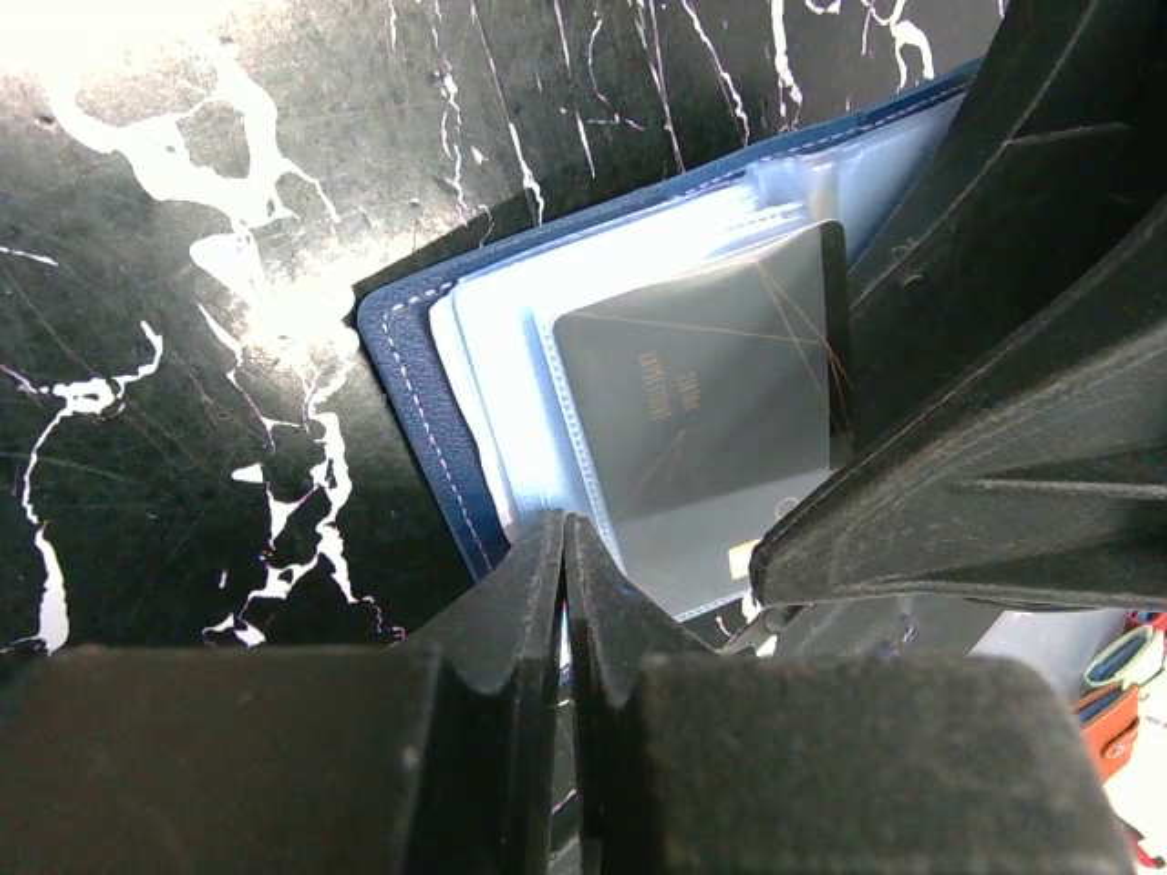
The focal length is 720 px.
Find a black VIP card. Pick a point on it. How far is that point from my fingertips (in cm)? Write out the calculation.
Where the fingertips would meet: pixel (561, 530), depth ≈ 14.9 cm
Black VIP card: pixel (706, 378), depth ≈ 13.7 cm
Ahead = object depth − fingertip depth = 13.7 − 14.9 = -1.2 cm
Right of the fingertips ≈ 2.8 cm
Down from the fingertips ≈ -3.1 cm
Distance = √(ahead² + right² + down²) = √((-1.2)² + 2.8² + (-3.1)²) = 4.3 cm
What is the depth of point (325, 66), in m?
0.106
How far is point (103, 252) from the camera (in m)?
0.096
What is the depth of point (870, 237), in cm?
14.3
